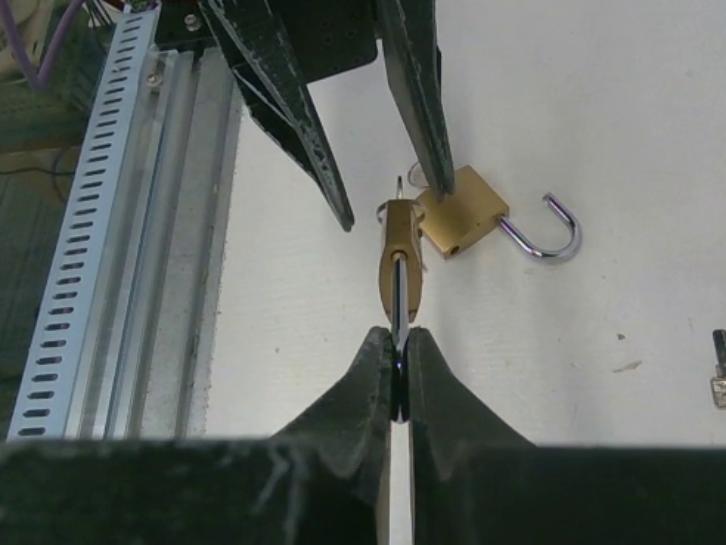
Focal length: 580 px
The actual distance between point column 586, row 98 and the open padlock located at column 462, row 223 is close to 127 millimeters.
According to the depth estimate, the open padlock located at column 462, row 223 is 325 millimeters from the camera.
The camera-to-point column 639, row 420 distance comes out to 275 millimeters.
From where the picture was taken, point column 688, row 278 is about 297 millimeters away.
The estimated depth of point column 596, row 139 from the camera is 345 millimeters.
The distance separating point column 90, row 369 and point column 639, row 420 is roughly 319 millimeters.
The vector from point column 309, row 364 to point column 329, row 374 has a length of 14 millimeters.
